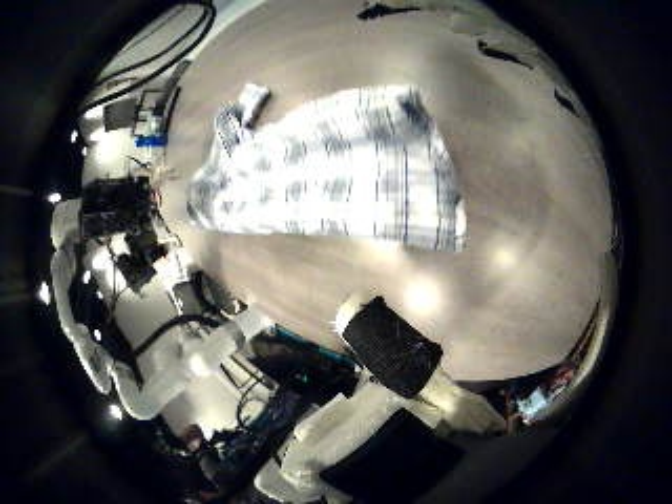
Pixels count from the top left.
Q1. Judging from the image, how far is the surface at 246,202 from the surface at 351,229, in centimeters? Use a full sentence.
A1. As the crow flies, the surface at 246,202 to the surface at 351,229 is 21.2 cm.

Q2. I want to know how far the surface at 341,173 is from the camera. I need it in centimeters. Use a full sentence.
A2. The range from the camera to the surface at 341,173 is 18.6 cm.

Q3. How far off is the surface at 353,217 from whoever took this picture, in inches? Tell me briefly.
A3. The surface at 353,217 sits 6.8 in from the camera.

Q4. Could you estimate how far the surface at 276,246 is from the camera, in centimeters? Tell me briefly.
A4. The surface at 276,246 sits 29.8 cm from the camera.

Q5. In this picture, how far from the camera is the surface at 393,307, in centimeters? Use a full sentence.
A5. From the viewpoint of this photo, the surface at 393,307 is 22.5 cm away.

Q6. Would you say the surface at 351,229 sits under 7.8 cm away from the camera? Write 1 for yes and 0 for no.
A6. 0

